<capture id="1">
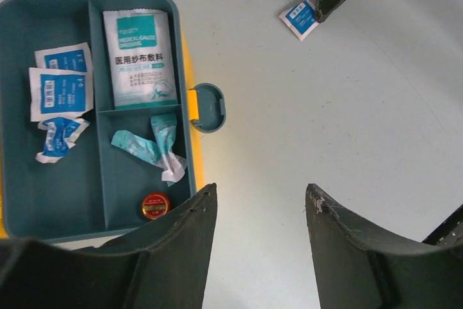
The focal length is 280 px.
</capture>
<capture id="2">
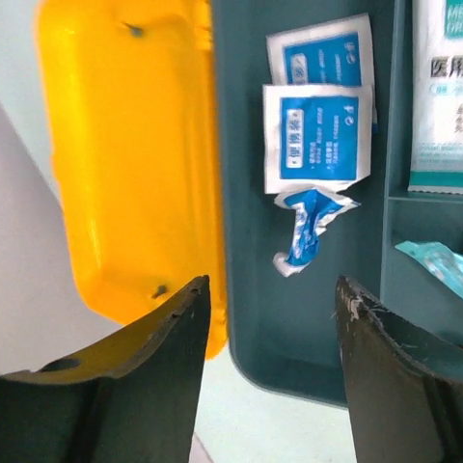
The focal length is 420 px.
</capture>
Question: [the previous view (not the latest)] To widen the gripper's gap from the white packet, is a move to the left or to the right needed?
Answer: right

